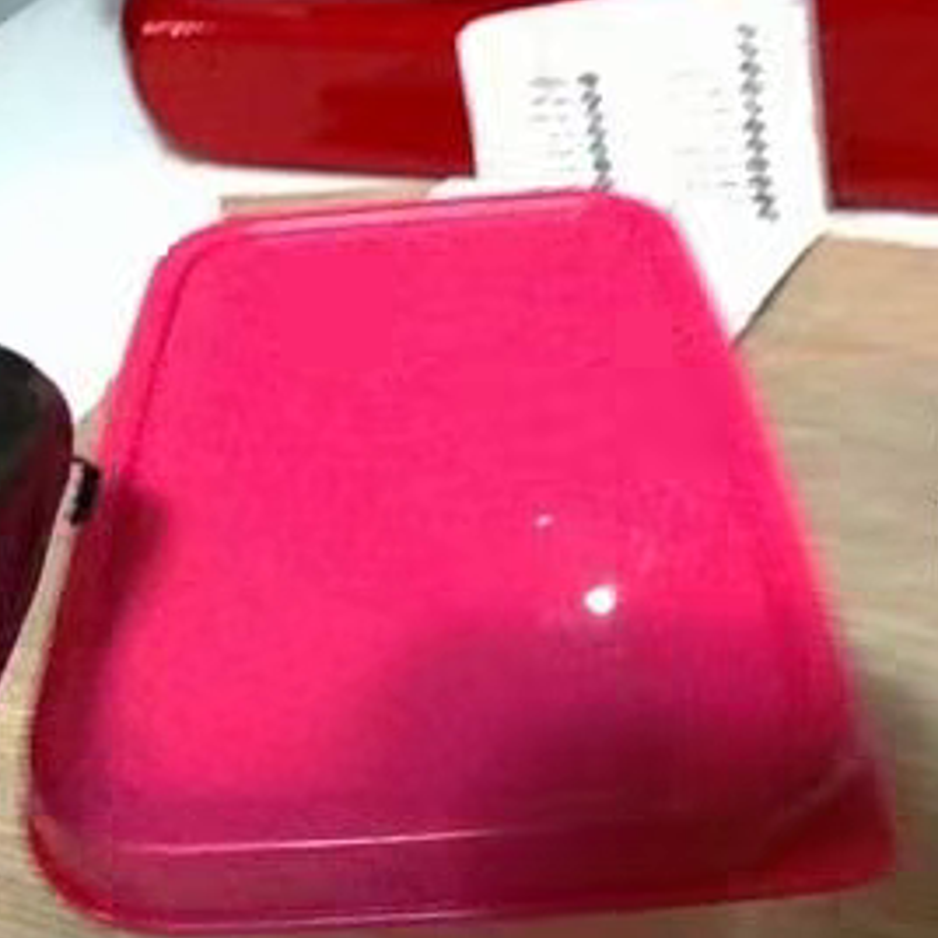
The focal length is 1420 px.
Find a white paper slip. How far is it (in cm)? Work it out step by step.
Pixel: (649, 113)
Opposite edges: (473, 176), (825, 146)
Span in the image = √((825 - 473)² + (176 - 146)²) = 353 px
True span ≈ 7.3 cm
Depth = focal length × true span / span in the image = 1420 × 7.3 / 353 = 29.4 cm
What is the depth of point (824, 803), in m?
0.095
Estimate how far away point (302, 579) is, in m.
0.115
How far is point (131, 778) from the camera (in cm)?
10.1
